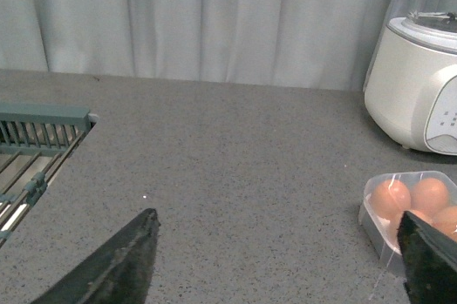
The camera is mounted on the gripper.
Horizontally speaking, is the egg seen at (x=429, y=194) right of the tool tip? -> yep
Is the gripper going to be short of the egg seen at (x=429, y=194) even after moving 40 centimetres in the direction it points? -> nope
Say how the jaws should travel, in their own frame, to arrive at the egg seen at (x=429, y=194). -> 19.4 centimetres to the right / 15.7 centimetres down / 22.7 centimetres forward
